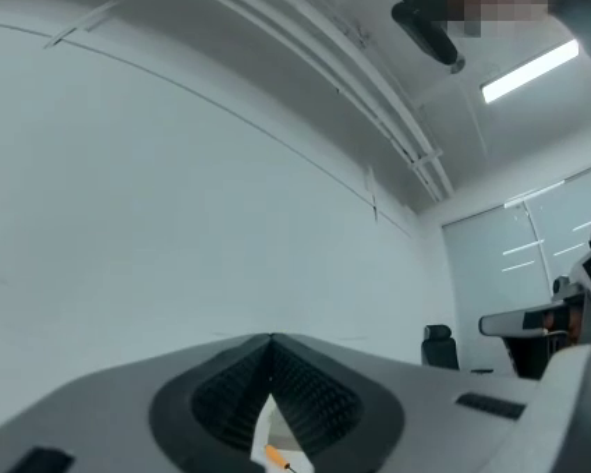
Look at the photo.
Pixel (413, 126) is at a depth of 64.4 in.
Measured from the camera, pixel (255, 193) is 36.2 in away.
A straight line from pixel (255, 193) to pixel (413, 126) would be 63.6 in long.
For pixel (317, 276) versus pixel (123, 99), closer to the camera is pixel (123, 99).
Comparing pixel (252, 80) with pixel (102, 71), the object at greater depth is pixel (252, 80).
